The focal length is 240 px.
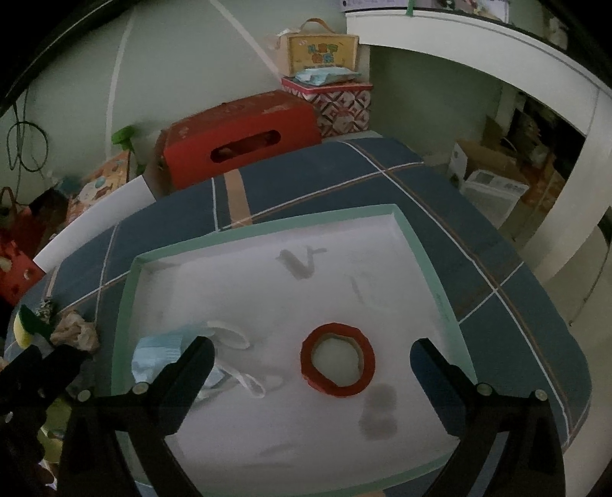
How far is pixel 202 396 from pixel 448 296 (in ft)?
0.757

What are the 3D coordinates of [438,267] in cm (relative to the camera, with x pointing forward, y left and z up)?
(21.0, -12.9, 0.3)

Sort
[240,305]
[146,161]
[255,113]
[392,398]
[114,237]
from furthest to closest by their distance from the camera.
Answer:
1. [146,161]
2. [255,113]
3. [114,237]
4. [240,305]
5. [392,398]

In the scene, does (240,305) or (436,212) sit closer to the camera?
(240,305)

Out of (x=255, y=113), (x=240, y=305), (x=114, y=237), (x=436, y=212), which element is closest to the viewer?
(x=240, y=305)

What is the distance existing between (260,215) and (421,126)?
3.248 feet

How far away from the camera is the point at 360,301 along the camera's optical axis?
200mm

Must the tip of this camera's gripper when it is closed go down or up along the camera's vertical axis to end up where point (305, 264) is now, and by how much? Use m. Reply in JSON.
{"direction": "up", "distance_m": 0.042}

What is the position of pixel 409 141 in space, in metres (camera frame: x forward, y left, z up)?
(0.885, -0.455, 0.583)

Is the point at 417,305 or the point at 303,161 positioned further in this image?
the point at 303,161

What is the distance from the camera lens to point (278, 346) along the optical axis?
184mm

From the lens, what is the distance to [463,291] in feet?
0.632

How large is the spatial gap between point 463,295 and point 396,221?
0.333 ft

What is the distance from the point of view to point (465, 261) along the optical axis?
211mm

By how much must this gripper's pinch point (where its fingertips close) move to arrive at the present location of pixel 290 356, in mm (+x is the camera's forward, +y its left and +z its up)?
(49, 16, -32)

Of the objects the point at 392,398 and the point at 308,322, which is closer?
the point at 392,398

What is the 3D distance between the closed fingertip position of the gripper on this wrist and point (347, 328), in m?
0.052

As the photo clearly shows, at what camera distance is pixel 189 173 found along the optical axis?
0.401 m

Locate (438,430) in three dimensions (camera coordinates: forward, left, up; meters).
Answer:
(0.132, -0.101, -0.126)

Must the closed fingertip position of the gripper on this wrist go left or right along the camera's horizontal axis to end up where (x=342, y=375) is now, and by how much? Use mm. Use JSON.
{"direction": "right", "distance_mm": 24}

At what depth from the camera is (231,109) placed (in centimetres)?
45.3

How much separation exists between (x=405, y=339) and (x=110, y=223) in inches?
20.72

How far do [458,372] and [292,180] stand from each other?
12.00 inches

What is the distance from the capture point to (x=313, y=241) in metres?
0.240

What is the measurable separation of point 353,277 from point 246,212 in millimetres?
158

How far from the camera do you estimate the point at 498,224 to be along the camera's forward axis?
1.701 ft

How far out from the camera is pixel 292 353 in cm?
18.0
